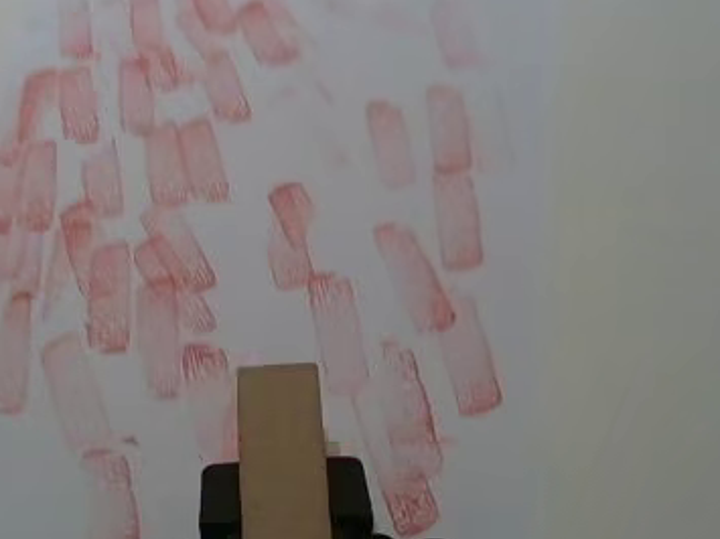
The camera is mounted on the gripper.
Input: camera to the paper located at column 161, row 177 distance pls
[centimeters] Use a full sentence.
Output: The range from the camera to the paper located at column 161, row 177 is 26.7 cm.
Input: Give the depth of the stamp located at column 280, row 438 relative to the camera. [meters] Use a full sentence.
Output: The stamp located at column 280, row 438 is at a depth of 0.168 m.
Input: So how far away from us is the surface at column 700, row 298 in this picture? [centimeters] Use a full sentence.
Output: The distance between the lens and the surface at column 700, row 298 is 24.1 cm.
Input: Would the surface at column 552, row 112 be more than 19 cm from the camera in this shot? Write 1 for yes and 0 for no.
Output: 1
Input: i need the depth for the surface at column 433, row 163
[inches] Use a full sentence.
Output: From the lens, the surface at column 433, row 163 is about 10.6 in away.
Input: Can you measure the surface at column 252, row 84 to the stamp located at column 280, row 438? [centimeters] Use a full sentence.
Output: From the surface at column 252, row 84 to the stamp located at column 280, row 438 it is 16.5 cm.
